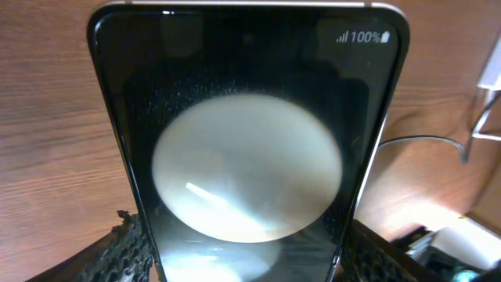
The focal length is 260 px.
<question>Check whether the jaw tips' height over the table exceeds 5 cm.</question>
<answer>Yes</answer>
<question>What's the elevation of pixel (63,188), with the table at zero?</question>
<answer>Around 0.0 cm</answer>
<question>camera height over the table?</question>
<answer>Around 18.0 cm</answer>
